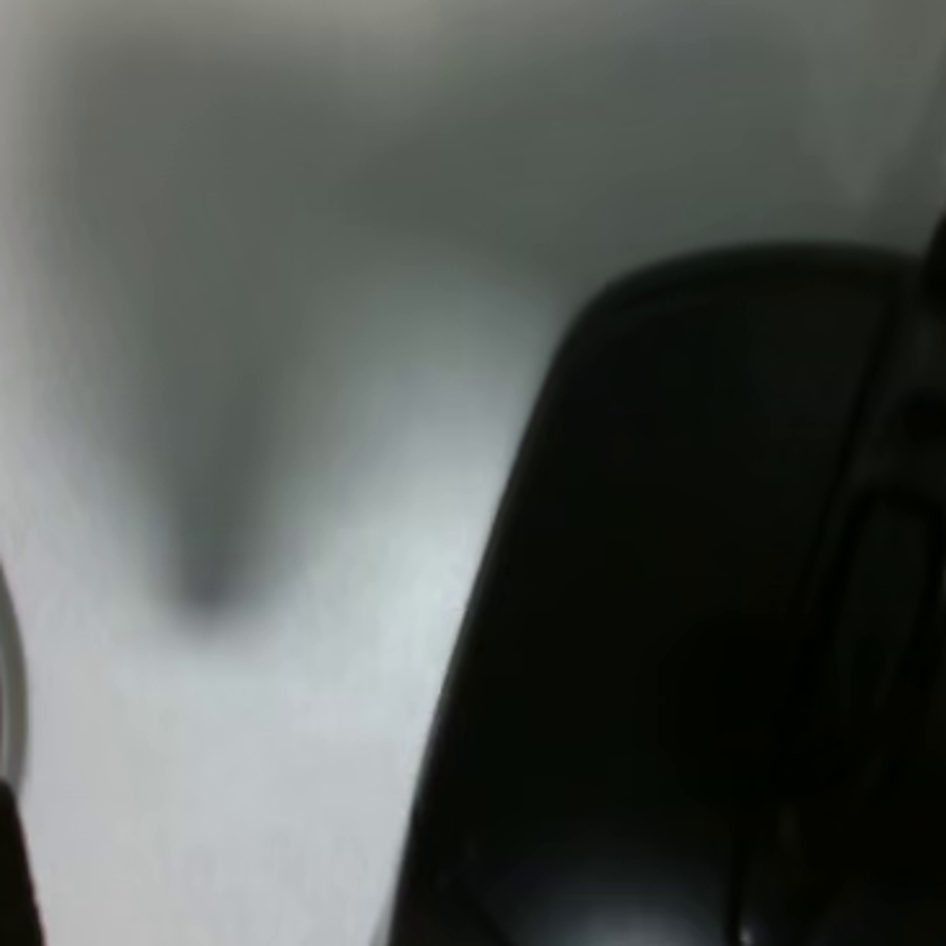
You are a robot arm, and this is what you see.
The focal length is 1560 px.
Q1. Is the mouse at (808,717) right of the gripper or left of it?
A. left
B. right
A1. B. right

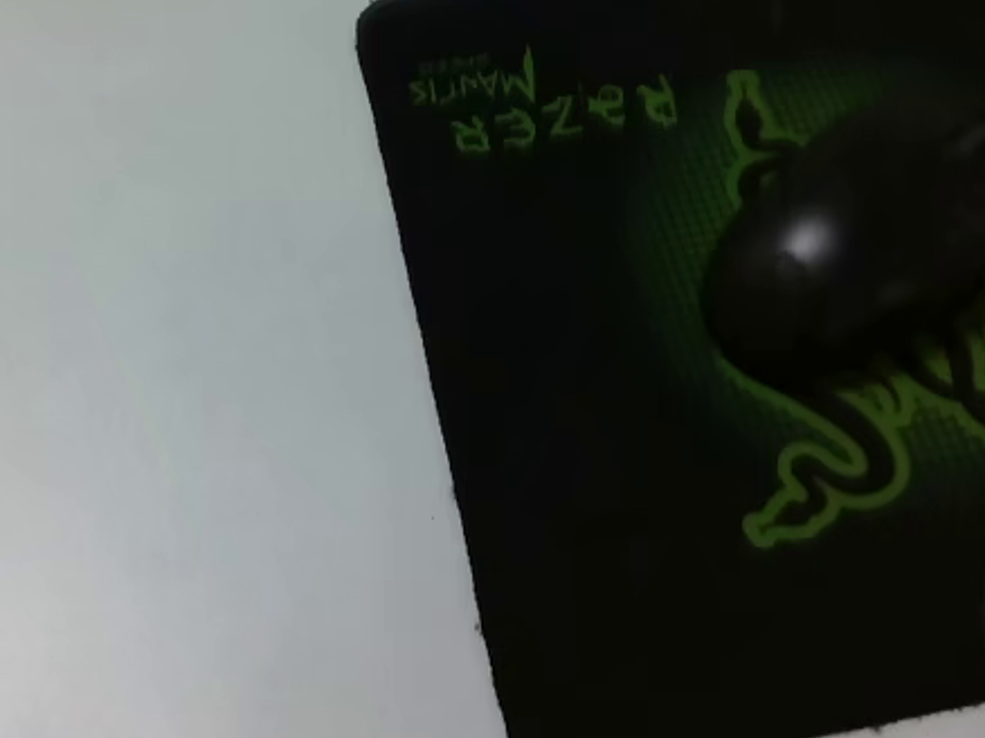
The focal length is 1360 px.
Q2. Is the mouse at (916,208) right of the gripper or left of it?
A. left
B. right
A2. B. right

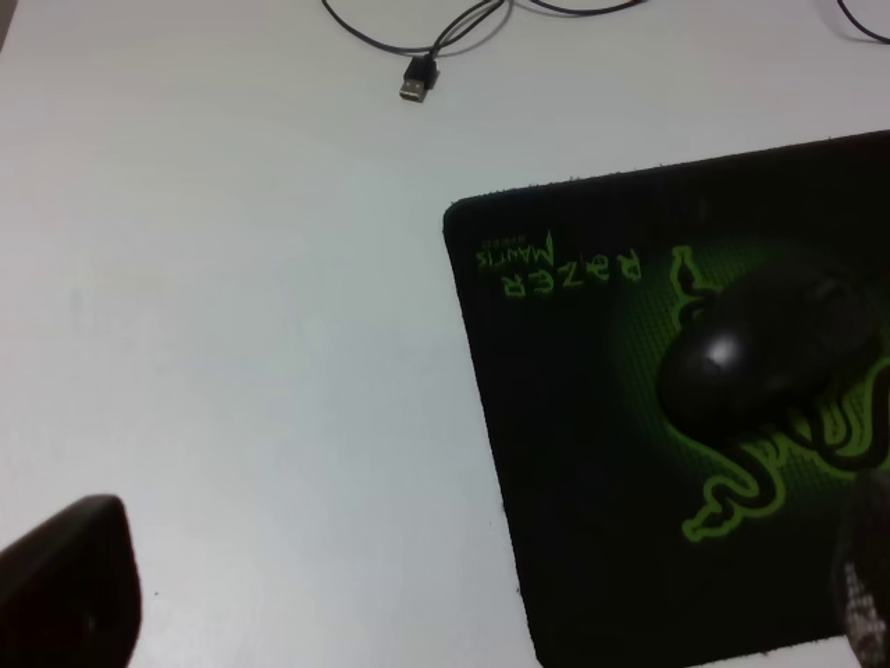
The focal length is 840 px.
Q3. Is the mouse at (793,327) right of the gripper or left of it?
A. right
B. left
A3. A. right

